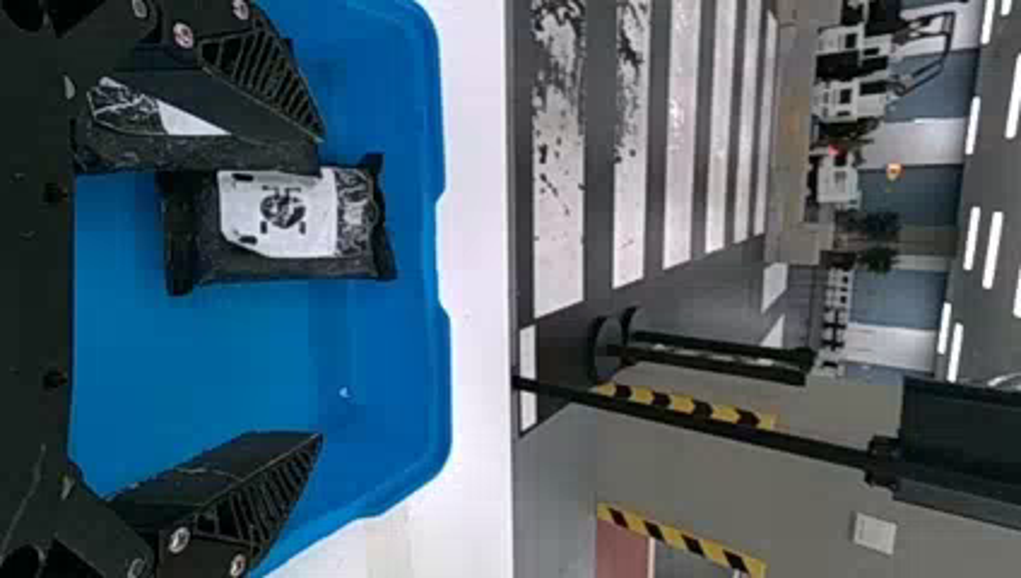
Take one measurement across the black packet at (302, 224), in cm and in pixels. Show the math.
Physical size ≈ 12.6 cm
Edge pixels: (165, 237), (383, 217)
Size in the image = sqrt((383 - 165)^2 + (237 - 217)^2) = 219 px
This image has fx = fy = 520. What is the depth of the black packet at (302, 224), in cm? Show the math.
Distance = focal length * physical size / size in the image = 520 * 12.6 / 219 = 29.9 cm
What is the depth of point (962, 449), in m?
1.227
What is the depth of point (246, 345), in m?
0.330
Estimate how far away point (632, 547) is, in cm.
315.4
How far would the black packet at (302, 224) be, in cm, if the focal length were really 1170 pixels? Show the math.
Distance = focal length * physical size / size in the image = 1170 * 12.6 / 219 = 67.3 cm
